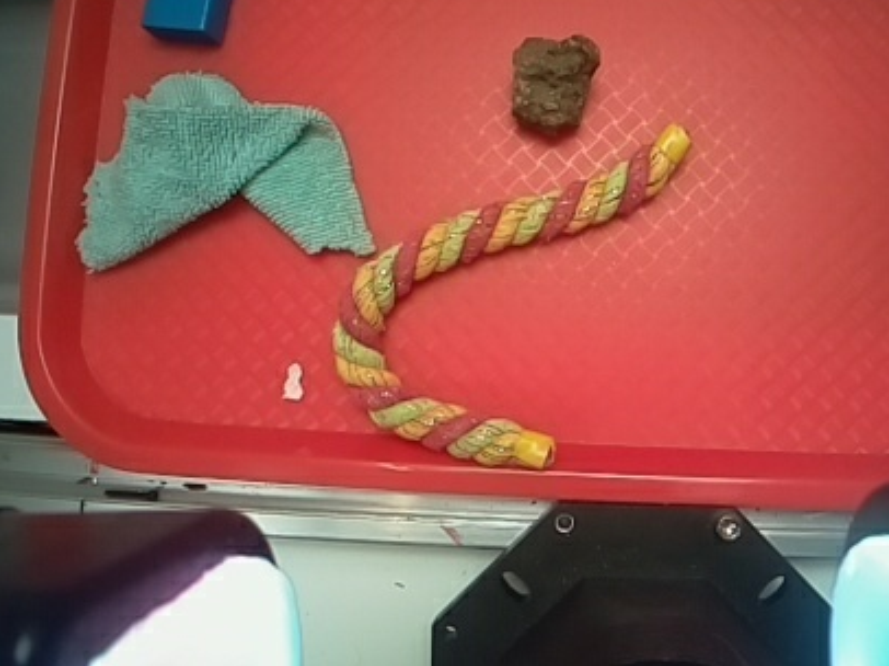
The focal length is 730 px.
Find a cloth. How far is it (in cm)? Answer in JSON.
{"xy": [222, 167], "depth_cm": 27.7}
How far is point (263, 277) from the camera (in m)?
0.29
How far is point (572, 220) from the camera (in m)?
0.28
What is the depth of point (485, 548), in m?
0.28
